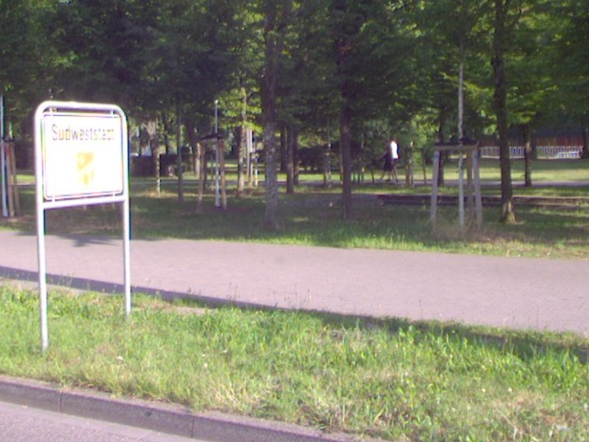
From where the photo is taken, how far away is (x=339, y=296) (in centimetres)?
786

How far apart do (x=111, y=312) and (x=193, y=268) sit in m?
2.34

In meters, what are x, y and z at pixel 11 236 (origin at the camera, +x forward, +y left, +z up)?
(12.62, 4.31, -0.24)

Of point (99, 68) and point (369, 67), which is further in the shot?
point (369, 67)

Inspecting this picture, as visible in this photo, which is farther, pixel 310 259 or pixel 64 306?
pixel 310 259

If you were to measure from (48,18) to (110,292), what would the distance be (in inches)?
370

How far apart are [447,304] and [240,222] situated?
764 cm

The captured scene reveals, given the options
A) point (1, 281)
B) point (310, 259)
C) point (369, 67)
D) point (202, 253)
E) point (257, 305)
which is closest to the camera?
point (257, 305)

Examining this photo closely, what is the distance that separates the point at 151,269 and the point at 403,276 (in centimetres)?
280

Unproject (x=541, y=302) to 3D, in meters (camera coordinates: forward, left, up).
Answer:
(7.53, -2.10, -0.66)

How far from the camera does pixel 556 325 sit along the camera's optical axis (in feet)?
21.9

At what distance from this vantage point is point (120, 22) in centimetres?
1417

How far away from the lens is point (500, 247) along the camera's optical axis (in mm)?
10729

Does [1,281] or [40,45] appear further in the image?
[40,45]

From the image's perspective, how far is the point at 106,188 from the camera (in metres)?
6.56

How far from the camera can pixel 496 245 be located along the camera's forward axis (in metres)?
11.2

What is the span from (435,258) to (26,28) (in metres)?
9.75

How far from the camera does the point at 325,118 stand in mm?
31058

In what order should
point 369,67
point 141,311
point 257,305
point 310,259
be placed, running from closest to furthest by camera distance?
point 141,311 < point 257,305 < point 310,259 < point 369,67

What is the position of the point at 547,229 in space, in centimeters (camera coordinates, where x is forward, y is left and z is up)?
(1340, -384, -11)

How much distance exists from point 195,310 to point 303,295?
1.14 metres

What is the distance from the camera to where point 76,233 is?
1302 cm

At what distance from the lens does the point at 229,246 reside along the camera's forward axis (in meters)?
11.2
